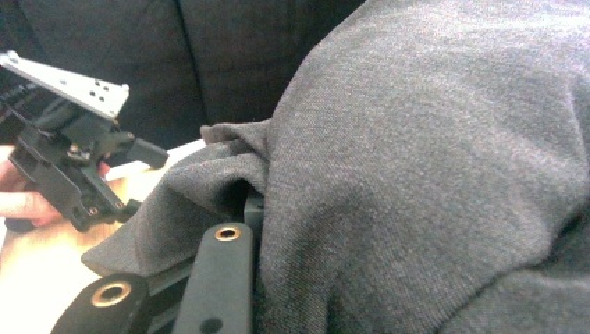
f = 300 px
Prompt: If I'm looking through this camera, how far away is the point at column 445, row 171, in cm? No need to be exact. Don't use digits.
Response: Seven centimetres.

Prompt: If I'm looking through this camera, how far away is the point at column 241, row 16, in cm? No need to be exact. Don't use digits.
Response: One hundred centimetres.

Prompt: If I'm looking through this camera, how far away is the point at column 131, row 209, in cm? No need to be exact. Don't use digits.
Response: Twenty-five centimetres.

Prompt: If I'm looking through this camera, how far away is the point at column 302, row 138, in cm? No need to be exact. Don't use digits.
Response: Eight centimetres.

Prompt: If I'm looking through this camera, how far away is the point at column 398, row 57, in cm? No need to be exact. Don't use digits.
Response: Nine centimetres.

